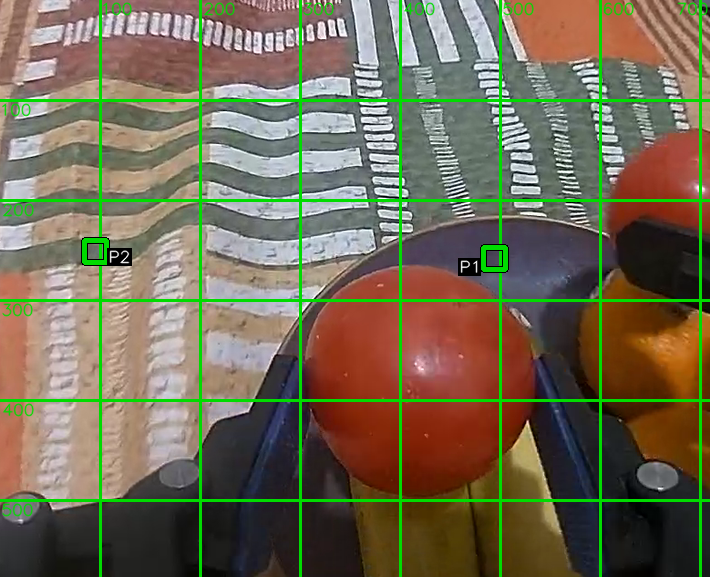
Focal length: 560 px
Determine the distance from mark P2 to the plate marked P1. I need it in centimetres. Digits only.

17.5

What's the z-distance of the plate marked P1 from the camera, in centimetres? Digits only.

22.3

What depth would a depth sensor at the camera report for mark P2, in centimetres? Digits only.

23.5

